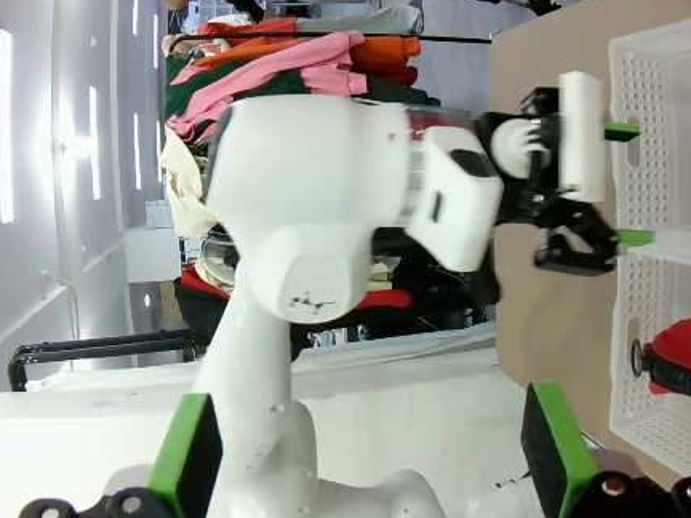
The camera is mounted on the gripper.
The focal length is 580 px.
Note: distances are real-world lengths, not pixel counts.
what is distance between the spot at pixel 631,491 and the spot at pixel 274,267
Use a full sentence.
A straight line from the spot at pixel 631,491 to the spot at pixel 274,267 would be 29.8cm long.
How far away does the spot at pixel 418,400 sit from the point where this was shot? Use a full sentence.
The range from the camera to the spot at pixel 418,400 is 193.4cm.
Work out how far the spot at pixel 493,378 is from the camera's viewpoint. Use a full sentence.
Along the camera's viewing axis, the spot at pixel 493,378 is 202.2cm out.
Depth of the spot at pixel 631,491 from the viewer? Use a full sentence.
The spot at pixel 631,491 lies at roughly 9.6cm from the camera.
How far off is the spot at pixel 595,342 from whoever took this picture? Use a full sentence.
The spot at pixel 595,342 sits 72.6cm from the camera.
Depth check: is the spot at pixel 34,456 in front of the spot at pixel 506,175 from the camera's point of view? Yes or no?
no
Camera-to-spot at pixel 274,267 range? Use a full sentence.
Along the camera's viewing axis, the spot at pixel 274,267 is 37.4cm out.
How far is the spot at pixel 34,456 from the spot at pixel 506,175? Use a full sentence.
Measured point to point, the spot at pixel 34,456 and the spot at pixel 506,175 are 163.5cm apart.
